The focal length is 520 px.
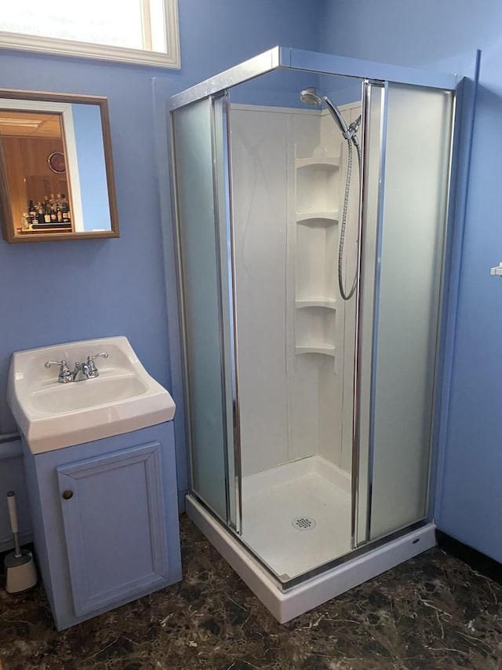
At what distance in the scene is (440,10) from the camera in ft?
6.40

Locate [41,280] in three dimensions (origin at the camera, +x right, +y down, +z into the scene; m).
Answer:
(-0.86, -0.22, 2.14)

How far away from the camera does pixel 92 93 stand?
2.10 m

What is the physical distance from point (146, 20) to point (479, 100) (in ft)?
4.70

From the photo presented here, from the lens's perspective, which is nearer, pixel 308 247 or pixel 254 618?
pixel 254 618

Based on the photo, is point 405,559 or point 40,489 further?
point 405,559

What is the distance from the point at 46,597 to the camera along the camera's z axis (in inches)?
82.2

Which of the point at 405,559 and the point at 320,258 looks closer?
the point at 405,559

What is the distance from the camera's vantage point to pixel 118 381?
217 centimetres

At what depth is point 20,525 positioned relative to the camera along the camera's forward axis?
7.65ft

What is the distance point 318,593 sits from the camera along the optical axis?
6.56ft

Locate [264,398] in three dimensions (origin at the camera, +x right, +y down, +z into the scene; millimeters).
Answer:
(73, 336, 2766)

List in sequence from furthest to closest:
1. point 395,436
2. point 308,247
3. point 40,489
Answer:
point 308,247 → point 395,436 → point 40,489

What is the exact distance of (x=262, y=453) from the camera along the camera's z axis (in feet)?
9.27

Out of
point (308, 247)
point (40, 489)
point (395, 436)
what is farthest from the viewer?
point (308, 247)

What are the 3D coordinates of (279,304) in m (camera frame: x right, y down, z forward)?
(0.15, -0.16, 2.70)

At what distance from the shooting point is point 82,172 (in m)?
2.07

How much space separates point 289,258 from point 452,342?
36.2 inches

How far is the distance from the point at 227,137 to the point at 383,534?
171 cm

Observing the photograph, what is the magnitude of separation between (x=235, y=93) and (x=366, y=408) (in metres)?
1.46

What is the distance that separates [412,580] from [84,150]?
2181mm

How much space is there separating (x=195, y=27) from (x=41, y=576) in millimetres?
2425

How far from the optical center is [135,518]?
1.95 meters
